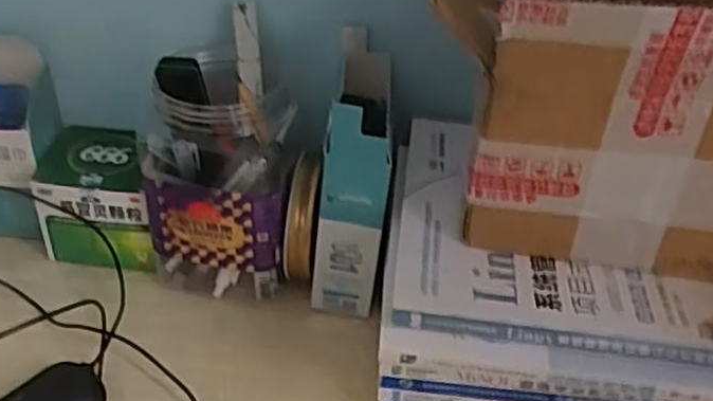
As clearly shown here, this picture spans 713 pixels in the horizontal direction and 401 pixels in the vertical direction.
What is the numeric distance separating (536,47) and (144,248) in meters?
0.31

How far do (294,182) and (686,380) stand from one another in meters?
0.25

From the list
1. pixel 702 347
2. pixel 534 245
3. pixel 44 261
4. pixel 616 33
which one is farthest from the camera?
pixel 44 261

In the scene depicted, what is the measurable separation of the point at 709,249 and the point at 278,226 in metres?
0.24

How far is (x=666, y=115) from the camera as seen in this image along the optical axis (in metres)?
0.37

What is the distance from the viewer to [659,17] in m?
0.33

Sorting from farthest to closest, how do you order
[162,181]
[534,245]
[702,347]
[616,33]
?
[162,181]
[534,245]
[702,347]
[616,33]

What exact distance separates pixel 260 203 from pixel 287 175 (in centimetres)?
3.1

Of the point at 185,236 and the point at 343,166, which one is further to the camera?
the point at 185,236

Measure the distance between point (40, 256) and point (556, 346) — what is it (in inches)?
14.89

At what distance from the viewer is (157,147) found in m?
0.48

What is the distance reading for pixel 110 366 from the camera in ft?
1.53

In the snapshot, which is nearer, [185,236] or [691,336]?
[691,336]

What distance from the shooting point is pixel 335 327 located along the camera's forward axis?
20.14 inches

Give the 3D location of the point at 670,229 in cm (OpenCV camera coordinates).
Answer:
(15.9, 1.5, 41.1)

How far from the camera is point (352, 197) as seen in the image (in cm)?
46.2

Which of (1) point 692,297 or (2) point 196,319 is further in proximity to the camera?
(2) point 196,319

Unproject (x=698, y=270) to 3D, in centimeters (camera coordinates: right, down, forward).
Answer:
(17.8, 3.7, 42.2)

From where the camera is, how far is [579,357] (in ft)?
1.29

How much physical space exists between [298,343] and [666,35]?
0.938 ft

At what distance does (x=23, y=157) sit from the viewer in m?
0.52

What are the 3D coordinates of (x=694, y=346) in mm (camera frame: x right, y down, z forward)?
(162, 71, 388)

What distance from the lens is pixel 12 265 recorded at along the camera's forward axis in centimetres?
54.0
